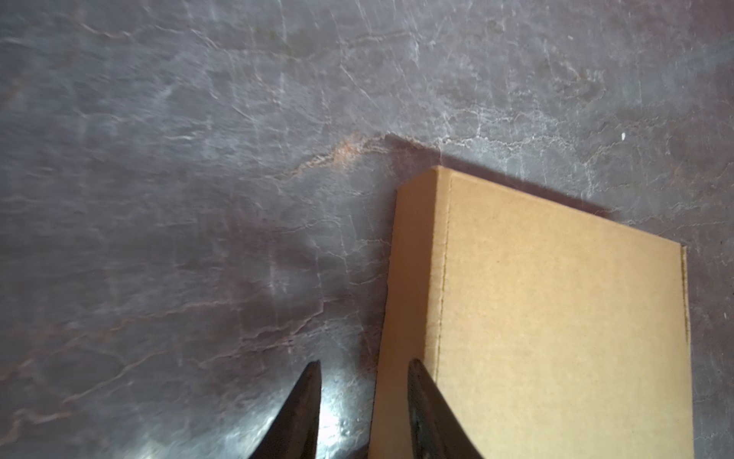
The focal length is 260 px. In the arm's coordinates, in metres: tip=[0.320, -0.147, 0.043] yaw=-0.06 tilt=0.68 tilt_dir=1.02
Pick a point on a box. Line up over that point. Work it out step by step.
Box: pixel (539, 305)
Spot straight below the gripper: (335, 348)
Error right in the image: about 0.087 m
Error up in the image: about 0.020 m
Image right, in the arm's axes = (cos(yaw), sin(yaw)) = (cos(-0.06), sin(-0.06)) = (0.998, -0.060)
Image up, in the arm's axes = (-sin(yaw), cos(yaw)) = (0.060, 0.998)
Move = error right * image right + error up * image up = 0.087 * (0.998, -0.060) + 0.020 * (0.060, 0.998) = (0.088, 0.015) m
Goal = tip + move = (0.320, -0.147) + (0.088, 0.015) = (0.408, -0.132) m
Length of the move = sqrt(0.088^2 + 0.015^2) = 0.089 m
Lined up before moving (within 0.02 m)? 0.089 >= 0.02, so no
